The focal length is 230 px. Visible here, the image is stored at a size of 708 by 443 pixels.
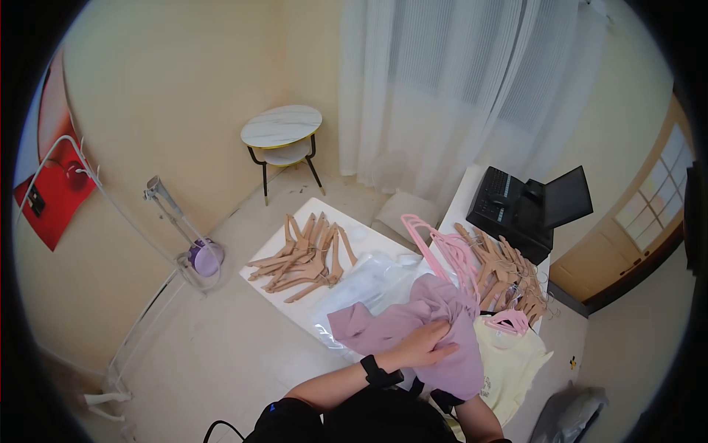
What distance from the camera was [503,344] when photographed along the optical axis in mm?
549

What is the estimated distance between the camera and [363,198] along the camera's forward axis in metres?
1.705

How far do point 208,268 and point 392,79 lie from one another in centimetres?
157.8

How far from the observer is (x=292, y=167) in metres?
1.984

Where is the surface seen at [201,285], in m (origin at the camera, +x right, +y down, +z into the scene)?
(-1.045, 0.447, 1.206)

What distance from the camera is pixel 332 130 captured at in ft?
5.727

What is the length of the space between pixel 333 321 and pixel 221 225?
4.299 feet

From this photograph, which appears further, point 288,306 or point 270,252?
point 270,252

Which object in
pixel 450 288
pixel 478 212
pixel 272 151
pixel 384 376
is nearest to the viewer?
pixel 384 376

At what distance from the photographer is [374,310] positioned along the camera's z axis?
2.298 feet

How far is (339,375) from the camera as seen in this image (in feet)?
1.101

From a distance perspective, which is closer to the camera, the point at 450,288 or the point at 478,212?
the point at 450,288

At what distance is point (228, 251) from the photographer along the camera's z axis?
1420 millimetres

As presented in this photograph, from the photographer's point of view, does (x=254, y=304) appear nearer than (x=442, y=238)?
No

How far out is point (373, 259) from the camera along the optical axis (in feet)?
2.643

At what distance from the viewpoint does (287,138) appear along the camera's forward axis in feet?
4.209

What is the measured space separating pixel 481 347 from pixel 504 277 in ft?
0.813

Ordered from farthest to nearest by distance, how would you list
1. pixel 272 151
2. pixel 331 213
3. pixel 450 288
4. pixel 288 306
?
1. pixel 272 151
2. pixel 331 213
3. pixel 288 306
4. pixel 450 288

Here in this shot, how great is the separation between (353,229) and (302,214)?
240 mm

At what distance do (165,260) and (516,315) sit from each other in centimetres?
199.4

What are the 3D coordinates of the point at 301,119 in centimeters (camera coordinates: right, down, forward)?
(-35.2, -63.3, 131.5)

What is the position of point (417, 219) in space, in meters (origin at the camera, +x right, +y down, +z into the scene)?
(0.240, 0.004, 0.879)

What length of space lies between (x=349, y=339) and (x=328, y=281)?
0.746ft
